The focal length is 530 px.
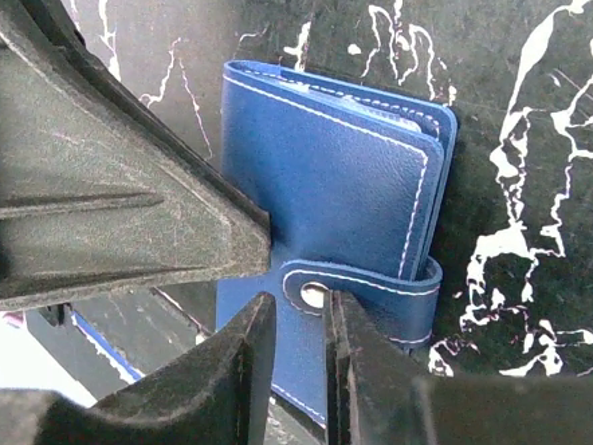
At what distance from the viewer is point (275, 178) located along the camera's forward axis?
15.6 cm

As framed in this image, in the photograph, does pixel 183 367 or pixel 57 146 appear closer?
pixel 183 367

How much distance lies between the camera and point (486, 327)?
14.4 centimetres

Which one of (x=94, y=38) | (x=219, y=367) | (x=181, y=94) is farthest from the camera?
(x=94, y=38)

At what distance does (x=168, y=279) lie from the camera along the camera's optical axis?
14.5 centimetres

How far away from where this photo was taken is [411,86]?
13.8cm

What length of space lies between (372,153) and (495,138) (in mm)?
30

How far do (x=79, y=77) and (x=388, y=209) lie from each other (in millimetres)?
81

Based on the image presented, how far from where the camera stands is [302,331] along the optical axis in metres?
0.165

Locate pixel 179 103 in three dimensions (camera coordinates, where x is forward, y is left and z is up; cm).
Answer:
(20.2, 4.4, 4.4)

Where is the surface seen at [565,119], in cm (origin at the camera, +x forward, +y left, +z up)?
(11.6, -6.1, 2.3)

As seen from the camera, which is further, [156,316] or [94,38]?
[156,316]

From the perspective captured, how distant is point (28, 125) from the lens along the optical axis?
0.424 ft

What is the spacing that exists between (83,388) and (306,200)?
10.95 inches

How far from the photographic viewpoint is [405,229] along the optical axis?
0.433 ft

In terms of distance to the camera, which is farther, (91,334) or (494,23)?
(91,334)

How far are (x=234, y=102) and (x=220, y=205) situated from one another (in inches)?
1.41

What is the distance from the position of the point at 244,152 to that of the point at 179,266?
0.133 ft

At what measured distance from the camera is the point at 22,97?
0.127 meters

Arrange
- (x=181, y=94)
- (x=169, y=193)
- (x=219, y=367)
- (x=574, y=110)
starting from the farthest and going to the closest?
(x=181, y=94) → (x=169, y=193) → (x=574, y=110) → (x=219, y=367)

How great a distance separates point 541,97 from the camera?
118 millimetres

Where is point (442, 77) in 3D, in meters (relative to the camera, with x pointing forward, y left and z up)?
(0.132, -0.037, 0.037)

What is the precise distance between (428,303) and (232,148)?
77mm
